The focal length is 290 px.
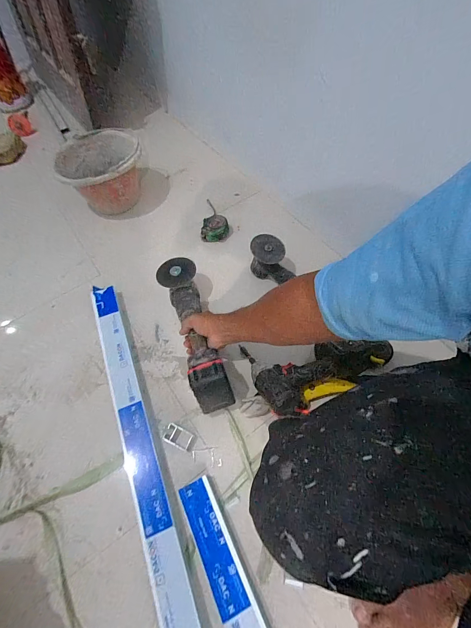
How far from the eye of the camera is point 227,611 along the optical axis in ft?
1.526

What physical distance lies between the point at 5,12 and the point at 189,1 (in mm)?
954

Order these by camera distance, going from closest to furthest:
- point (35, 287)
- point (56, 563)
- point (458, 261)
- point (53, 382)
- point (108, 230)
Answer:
point (458, 261), point (56, 563), point (53, 382), point (35, 287), point (108, 230)

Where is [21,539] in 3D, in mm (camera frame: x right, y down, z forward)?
(-397, 416, 540)

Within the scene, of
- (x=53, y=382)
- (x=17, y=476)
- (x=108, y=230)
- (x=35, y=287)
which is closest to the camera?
(x=17, y=476)

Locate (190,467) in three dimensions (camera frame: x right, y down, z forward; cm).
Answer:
(-9.1, 31.0, 58.9)

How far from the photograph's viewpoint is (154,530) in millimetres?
516

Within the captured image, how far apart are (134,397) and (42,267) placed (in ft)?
1.624

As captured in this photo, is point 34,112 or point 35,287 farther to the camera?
point 34,112

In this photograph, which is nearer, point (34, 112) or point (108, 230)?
point (108, 230)

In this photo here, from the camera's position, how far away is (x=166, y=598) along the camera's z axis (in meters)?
0.472

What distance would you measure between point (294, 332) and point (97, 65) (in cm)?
120.8

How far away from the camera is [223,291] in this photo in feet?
2.766

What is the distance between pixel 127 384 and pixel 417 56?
29.67 inches

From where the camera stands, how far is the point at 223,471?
1.937 feet

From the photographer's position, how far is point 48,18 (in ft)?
2.996

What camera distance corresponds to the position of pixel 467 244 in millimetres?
222

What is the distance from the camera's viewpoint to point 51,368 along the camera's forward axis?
70.2 centimetres

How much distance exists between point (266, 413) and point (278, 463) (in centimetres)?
38.5

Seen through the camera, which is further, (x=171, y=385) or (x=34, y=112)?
(x=34, y=112)

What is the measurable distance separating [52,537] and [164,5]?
137.6 cm

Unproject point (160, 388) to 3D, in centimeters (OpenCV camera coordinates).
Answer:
(-17.4, 17.3, 67.4)

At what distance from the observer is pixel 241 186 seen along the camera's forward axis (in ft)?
3.272
